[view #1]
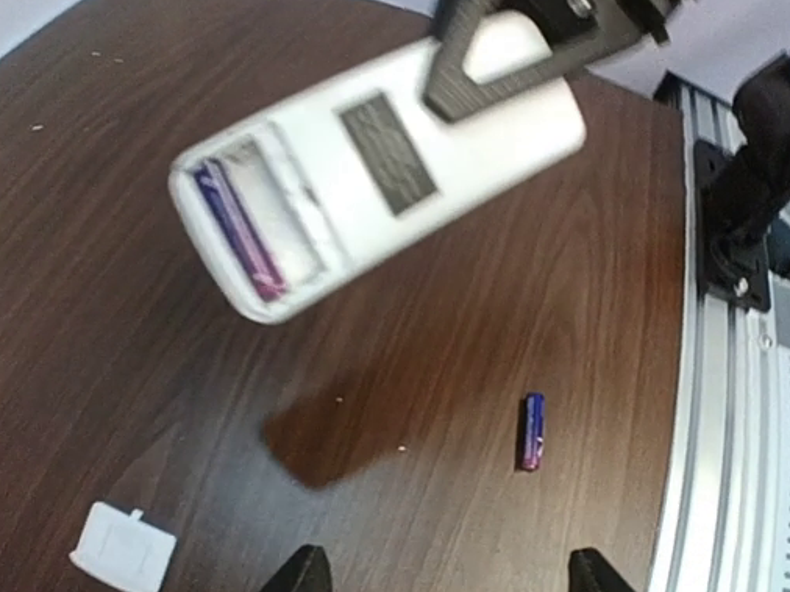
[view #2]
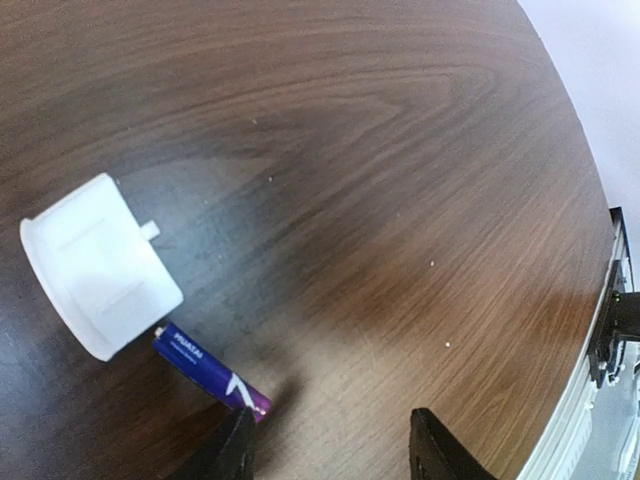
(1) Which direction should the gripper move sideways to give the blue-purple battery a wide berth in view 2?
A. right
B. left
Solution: A. right
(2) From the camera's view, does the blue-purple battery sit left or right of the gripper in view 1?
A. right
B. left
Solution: A. right
